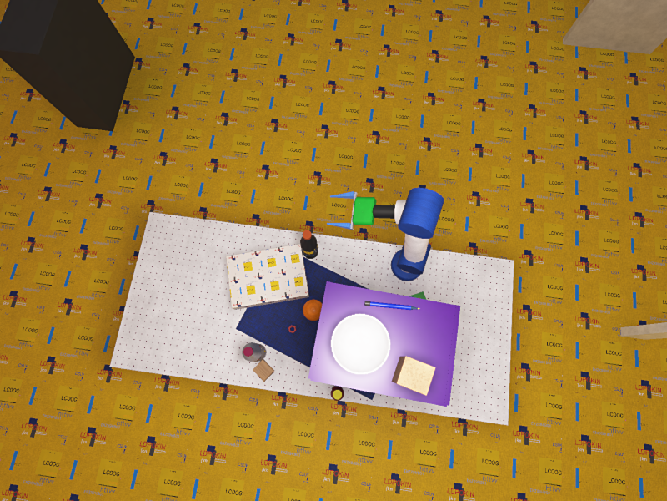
Judge whether the box located at column 413, row 375 lies more than 0.5 metres away from the camera. Write 1 for yes and 0 for no. Answer: 1
How far is the point at column 401, row 279 from where the picture was taken? (Unit: metres) Digits only. Answer: 1.62
What depth would a depth sensor at the camera report for the pen located at column 389, row 306? (Unit: metres) Digits only. Answer: 1.04
Tell me the distance from the viewpoint to the bottle located at column 254, row 351. (Unit: metres) Digits only. Answer: 1.41
Could you work out the distance between the pen located at column 389, row 306 and the box located at column 413, row 375? (Unit: metres) Digits only. Answer: 0.18
the depth at the point at column 618, row 440? (Unit: metres) Digits only. Answer: 2.09
What's the z-distance of the point at column 288, row 73 from the camera? (Unit: metres) Digits only. Answer: 2.61
